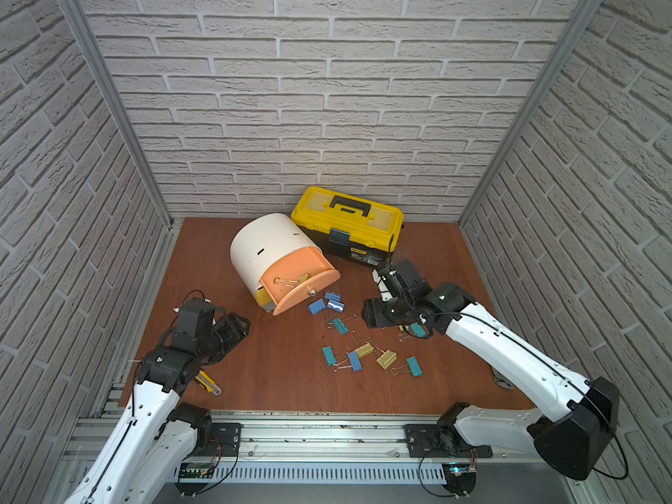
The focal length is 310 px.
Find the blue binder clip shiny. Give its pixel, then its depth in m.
(337, 306), 0.980 m
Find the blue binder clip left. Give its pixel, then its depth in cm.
(318, 305), 98.2 cm
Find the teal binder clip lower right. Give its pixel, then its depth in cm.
(411, 365), 87.0 cm
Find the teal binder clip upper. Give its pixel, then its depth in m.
(340, 325), 0.942 m
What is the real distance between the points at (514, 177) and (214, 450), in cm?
115.6
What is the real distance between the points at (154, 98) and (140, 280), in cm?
59.2
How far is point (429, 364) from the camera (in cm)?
87.7
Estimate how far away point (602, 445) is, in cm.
42.7
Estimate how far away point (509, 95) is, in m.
0.893
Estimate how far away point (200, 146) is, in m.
1.024
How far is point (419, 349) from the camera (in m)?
0.915
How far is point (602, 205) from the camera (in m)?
0.686
